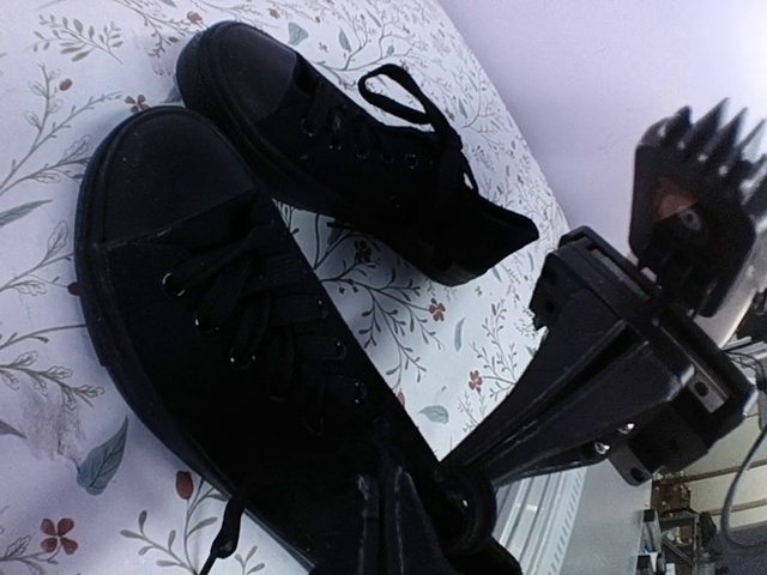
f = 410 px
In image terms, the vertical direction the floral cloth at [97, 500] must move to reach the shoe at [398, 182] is up.
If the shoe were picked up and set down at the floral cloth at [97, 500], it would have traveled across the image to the left.
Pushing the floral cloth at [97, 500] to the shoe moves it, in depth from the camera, farther
